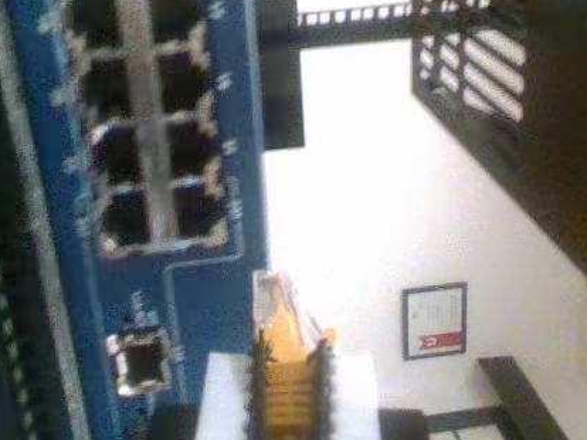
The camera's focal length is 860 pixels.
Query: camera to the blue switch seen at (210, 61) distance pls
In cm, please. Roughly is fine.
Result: I'd say 17 centimeters.
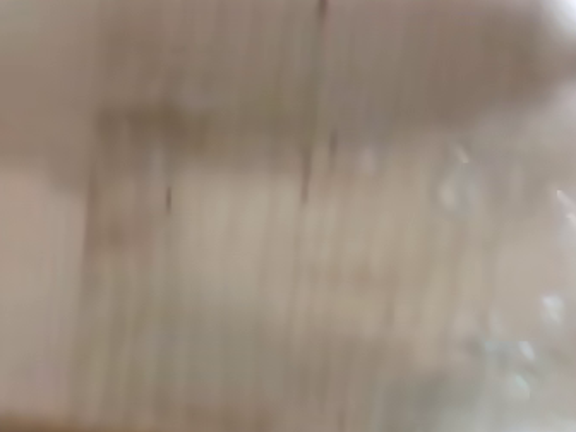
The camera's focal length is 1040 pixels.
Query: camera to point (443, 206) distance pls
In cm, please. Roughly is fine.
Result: I'd say 21 centimeters.
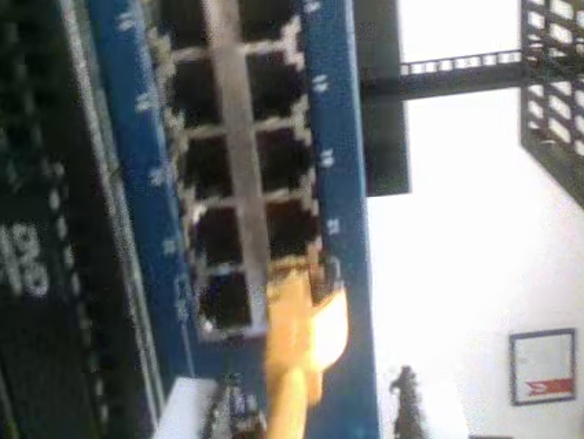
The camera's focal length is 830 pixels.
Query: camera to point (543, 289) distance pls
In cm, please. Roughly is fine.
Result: I'd say 308 centimeters.
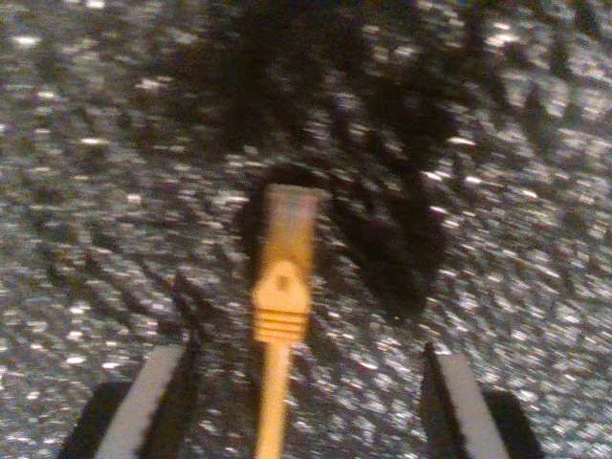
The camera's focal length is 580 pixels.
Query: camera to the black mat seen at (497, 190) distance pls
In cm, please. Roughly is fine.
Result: I'd say 13 centimeters.
